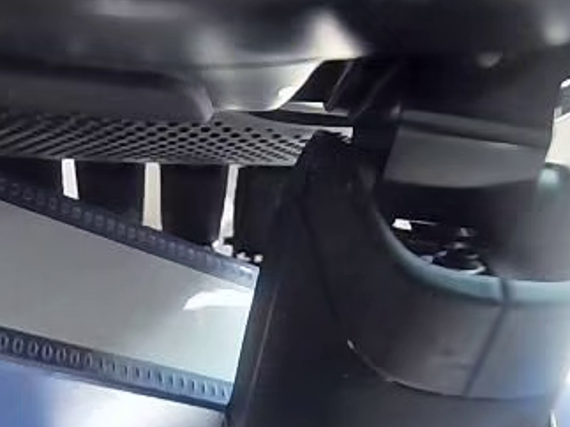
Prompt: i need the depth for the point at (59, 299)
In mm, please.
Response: 83

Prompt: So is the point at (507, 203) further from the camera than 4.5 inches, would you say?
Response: no

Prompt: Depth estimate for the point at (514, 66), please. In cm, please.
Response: 6.1

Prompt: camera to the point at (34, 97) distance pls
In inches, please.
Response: 2.4

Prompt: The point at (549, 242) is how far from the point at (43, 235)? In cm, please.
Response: 7.3

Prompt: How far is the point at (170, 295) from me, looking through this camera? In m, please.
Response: 0.094

